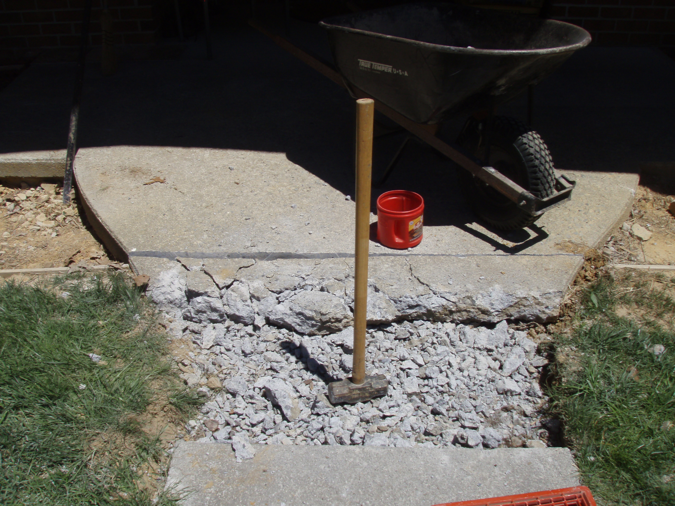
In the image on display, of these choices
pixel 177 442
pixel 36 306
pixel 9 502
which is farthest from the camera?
pixel 36 306

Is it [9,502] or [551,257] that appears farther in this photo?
[551,257]

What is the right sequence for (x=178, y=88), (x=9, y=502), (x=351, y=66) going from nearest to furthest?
(x=9, y=502)
(x=351, y=66)
(x=178, y=88)

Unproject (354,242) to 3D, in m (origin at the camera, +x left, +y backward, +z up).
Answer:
(-0.09, -2.88, 0.06)

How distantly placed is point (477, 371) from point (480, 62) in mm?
1440

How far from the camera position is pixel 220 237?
2.85 metres

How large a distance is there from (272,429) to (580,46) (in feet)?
7.42

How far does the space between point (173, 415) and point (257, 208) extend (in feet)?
4.40

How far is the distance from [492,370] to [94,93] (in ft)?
13.1

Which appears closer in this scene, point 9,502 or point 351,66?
point 9,502

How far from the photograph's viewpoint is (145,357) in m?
2.32

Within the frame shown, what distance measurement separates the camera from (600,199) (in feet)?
10.6

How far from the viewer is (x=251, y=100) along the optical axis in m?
4.51

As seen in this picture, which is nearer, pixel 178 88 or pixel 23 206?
pixel 23 206

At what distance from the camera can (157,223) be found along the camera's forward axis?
9.63 ft

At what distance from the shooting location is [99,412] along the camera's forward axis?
2.04 meters

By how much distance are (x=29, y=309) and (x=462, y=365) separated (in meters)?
2.03

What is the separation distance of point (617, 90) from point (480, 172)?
2.74 m

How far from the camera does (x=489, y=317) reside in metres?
2.53

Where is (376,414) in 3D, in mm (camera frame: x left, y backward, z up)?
(-164, -2219, -682)

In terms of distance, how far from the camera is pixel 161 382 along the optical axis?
2244 millimetres

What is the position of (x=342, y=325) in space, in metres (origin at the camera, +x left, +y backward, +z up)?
(-0.02, -2.49, -0.34)

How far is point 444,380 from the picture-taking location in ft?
7.64
